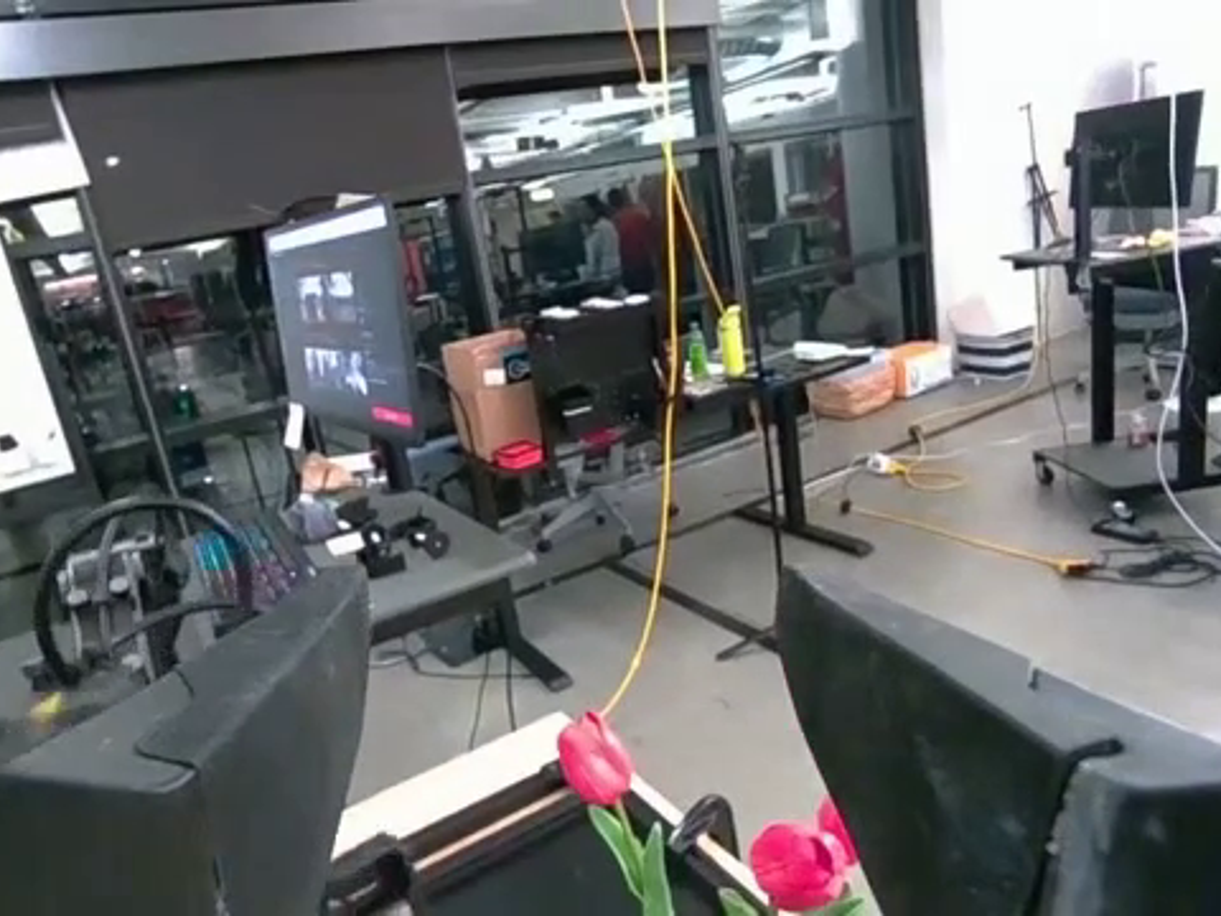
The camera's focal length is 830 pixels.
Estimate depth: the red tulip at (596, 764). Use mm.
It's about 442 millimetres away.
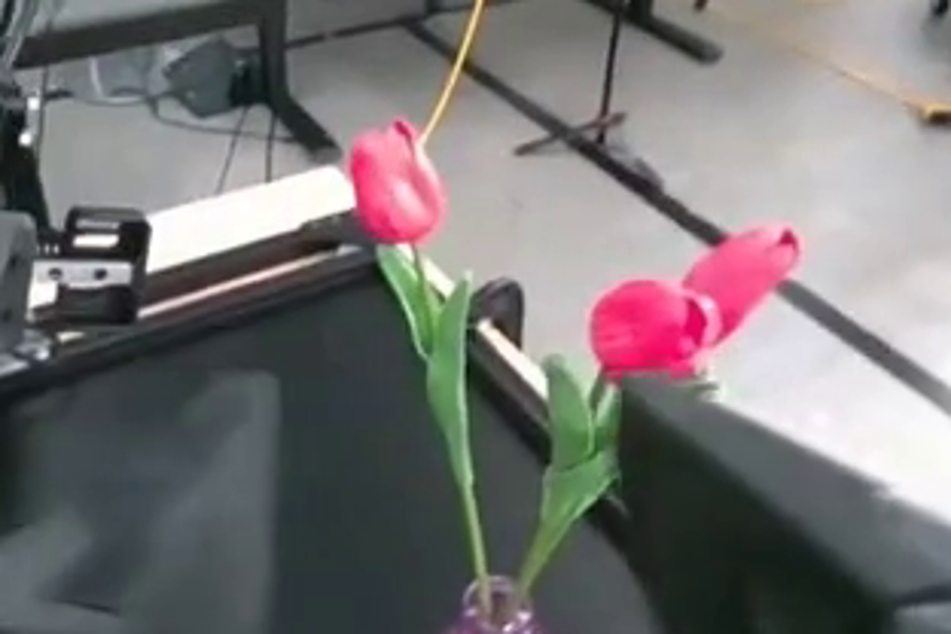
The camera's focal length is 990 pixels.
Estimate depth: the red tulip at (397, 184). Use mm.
It's about 396 millimetres away.
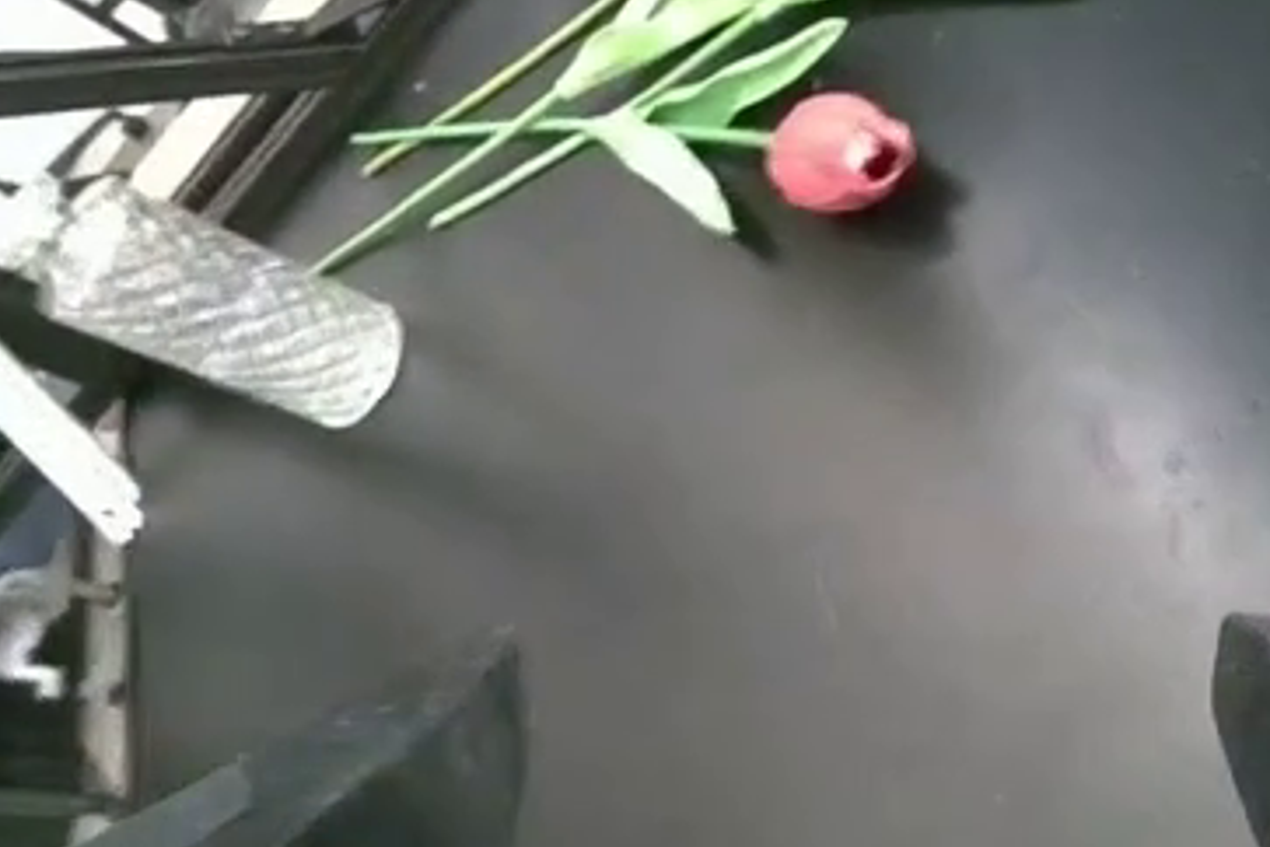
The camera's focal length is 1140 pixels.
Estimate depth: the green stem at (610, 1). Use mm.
It's about 453 millimetres away.
